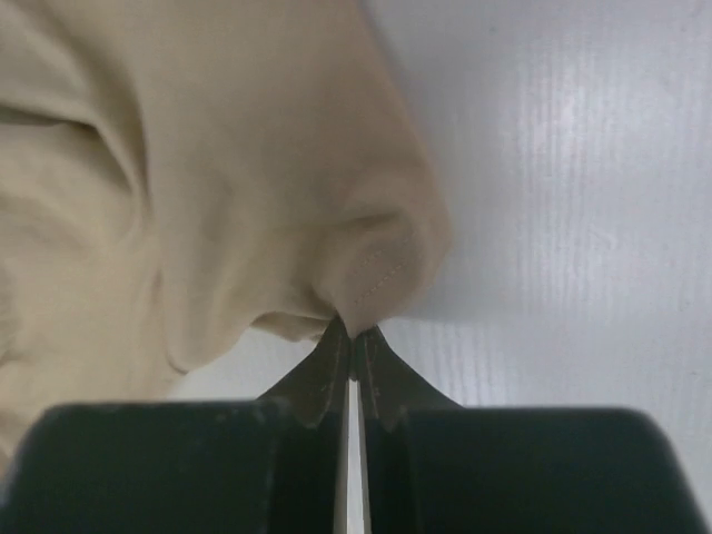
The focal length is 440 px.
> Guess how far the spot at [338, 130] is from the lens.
12.5 centimetres
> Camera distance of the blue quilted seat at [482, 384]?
No blue quilted seat in view, so I can't say.
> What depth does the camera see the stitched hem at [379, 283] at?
14.0 centimetres
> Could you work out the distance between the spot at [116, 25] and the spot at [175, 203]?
5.3 centimetres
